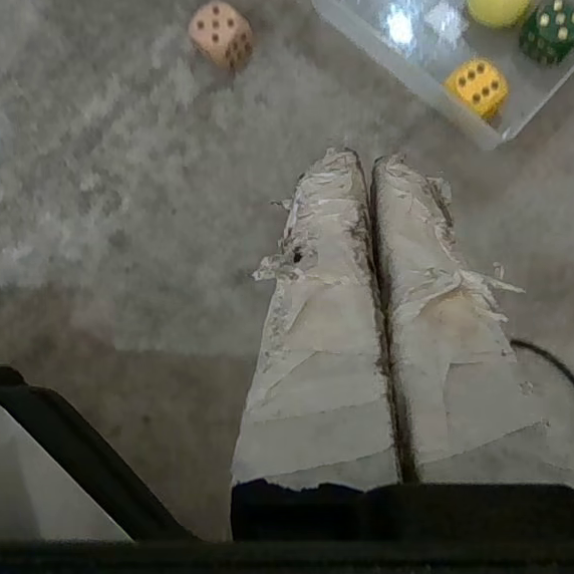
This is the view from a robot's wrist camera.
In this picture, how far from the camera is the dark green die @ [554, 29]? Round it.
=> 62 cm
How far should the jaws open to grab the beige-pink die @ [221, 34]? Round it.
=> 7 cm
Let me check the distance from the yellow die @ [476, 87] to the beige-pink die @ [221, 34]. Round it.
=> 26 cm
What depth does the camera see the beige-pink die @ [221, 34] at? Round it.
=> 65 cm
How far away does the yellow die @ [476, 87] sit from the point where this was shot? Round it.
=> 61 cm
